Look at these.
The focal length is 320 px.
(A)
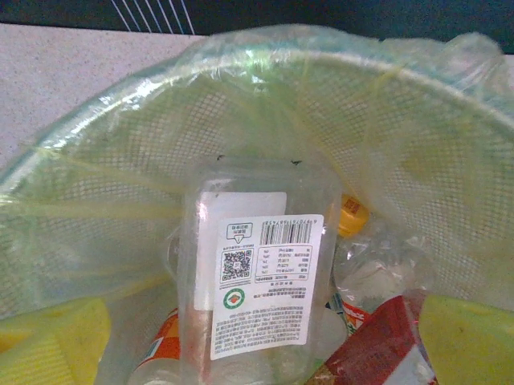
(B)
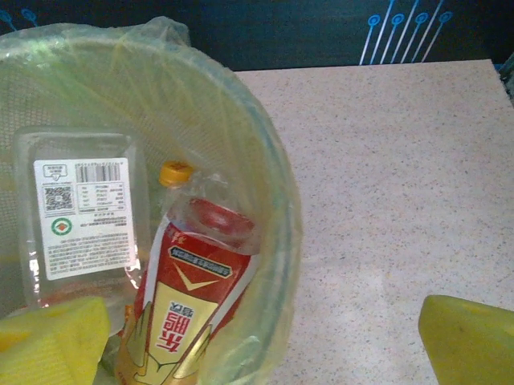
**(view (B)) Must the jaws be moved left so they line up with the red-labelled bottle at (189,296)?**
yes

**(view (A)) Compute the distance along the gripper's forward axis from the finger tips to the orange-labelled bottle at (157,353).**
7.8 cm

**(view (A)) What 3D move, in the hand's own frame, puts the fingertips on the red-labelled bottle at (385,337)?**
6.0 cm to the right, 5.5 cm down, 3.6 cm forward

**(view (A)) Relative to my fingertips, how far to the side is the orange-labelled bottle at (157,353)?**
7.2 cm to the left

